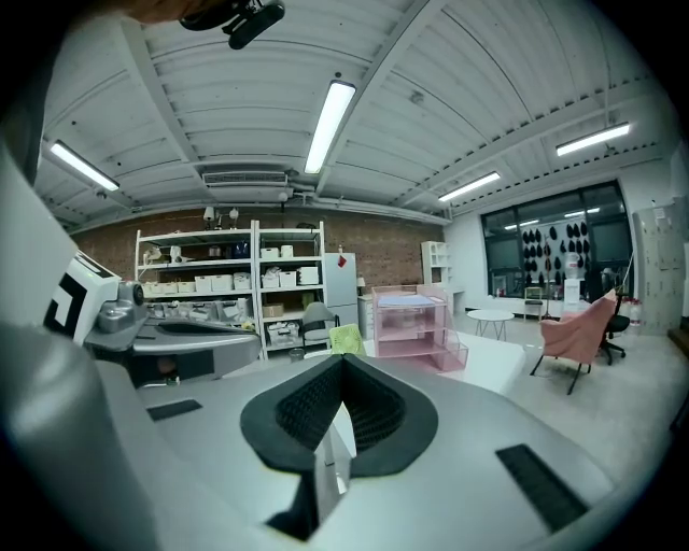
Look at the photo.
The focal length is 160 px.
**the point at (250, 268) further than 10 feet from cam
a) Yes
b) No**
b) No

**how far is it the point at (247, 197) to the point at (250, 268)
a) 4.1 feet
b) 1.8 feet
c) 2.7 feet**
a) 4.1 feet

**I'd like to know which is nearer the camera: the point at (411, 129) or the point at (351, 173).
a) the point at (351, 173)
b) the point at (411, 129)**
b) the point at (411, 129)

